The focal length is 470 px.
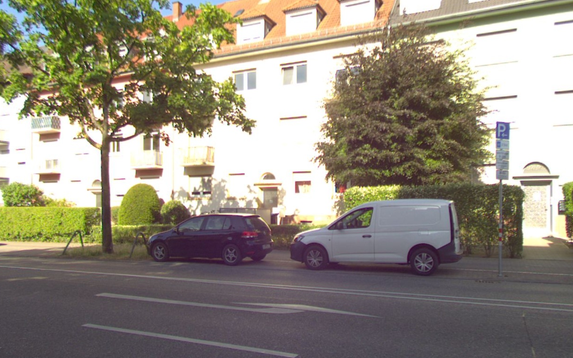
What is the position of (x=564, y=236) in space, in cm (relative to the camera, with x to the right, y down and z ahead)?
(1194, 241, 2039)

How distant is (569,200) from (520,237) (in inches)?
159

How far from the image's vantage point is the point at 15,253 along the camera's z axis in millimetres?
18126

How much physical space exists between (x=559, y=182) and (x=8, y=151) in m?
37.1

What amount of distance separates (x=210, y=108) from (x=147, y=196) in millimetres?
14097

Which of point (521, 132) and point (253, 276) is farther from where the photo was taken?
point (521, 132)

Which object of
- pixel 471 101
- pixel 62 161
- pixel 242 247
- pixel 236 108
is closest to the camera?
pixel 242 247

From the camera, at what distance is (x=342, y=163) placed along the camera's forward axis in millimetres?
19865

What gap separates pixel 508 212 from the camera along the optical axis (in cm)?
1472

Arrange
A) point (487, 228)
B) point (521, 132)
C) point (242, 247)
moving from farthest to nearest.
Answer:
point (521, 132), point (487, 228), point (242, 247)

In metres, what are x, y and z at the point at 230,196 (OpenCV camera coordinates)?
(-3.33, 1.04, 27.75)

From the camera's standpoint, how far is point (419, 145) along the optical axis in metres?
18.7

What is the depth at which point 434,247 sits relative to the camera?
11025mm

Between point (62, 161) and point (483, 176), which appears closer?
point (483, 176)

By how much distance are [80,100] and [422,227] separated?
1247cm

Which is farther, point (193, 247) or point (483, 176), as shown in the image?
point (483, 176)

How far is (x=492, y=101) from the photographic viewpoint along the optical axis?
22.2 m

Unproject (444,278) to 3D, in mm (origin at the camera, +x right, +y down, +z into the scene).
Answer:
(3690, 2259, 10955)

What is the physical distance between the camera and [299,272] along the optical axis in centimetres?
1219

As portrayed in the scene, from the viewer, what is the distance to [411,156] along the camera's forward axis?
59.5ft

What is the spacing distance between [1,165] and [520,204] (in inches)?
1460

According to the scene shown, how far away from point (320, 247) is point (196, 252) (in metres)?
3.85

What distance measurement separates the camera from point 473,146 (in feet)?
62.5
